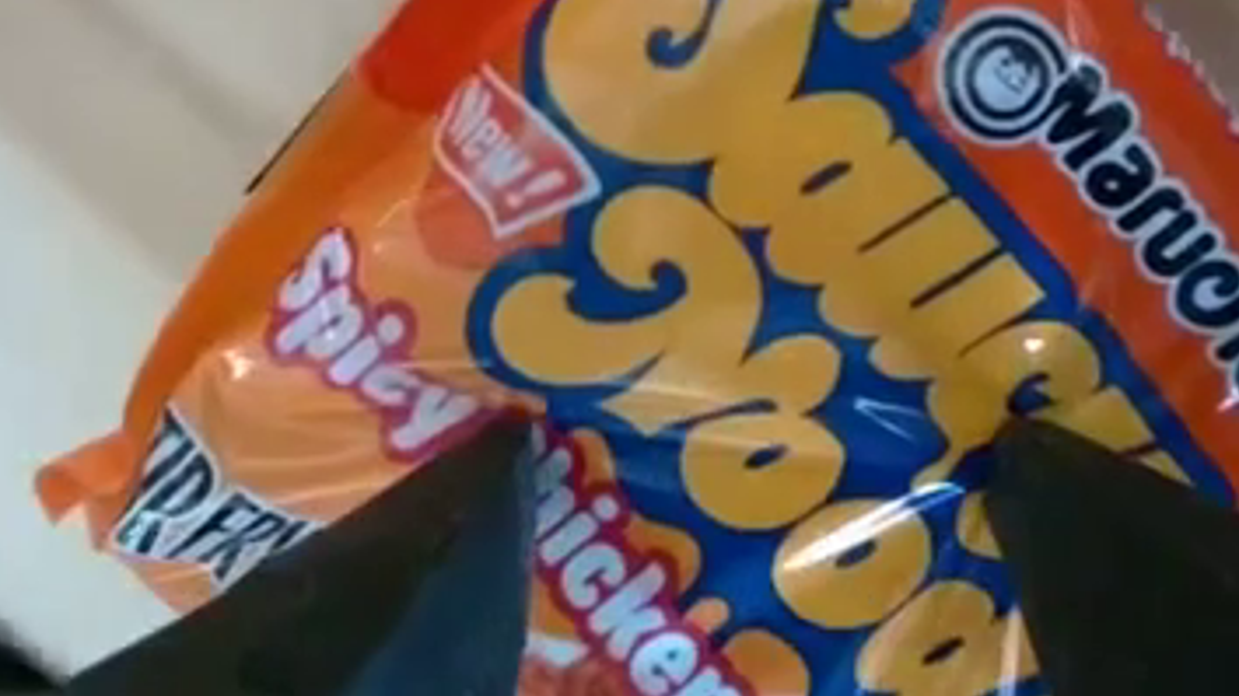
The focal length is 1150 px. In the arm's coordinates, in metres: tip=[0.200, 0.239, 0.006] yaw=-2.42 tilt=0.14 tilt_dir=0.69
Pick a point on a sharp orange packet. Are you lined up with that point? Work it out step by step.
Sharp orange packet: at (859, 341)
Spot straight below the gripper: (798, 461)
Error right in the picture ≈ 0.005 m
Error up in the picture ≈ 0.015 m
Picture right, in the arm's axes = (cos(yaw), sin(yaw)) = (cos(-2.42), sin(-2.42)) = (-0.751, -0.661)
Picture up, in the arm's axes = (-sin(yaw), cos(yaw)) = (0.661, -0.751)
Move = error right × picture right + error up × picture up = 0.005 × (-0.751, -0.661) + 0.015 × (0.661, -0.751) = (0.006, -0.015) m
New position = tip + move = (0.200, 0.239) + (0.006, -0.015) = (0.206, 0.224) m
Length of the move = √(0.006² + (-0.015)²) = 0.016 m
Lined up (within 0.02 m)? 0.016 < 0.02, so yes
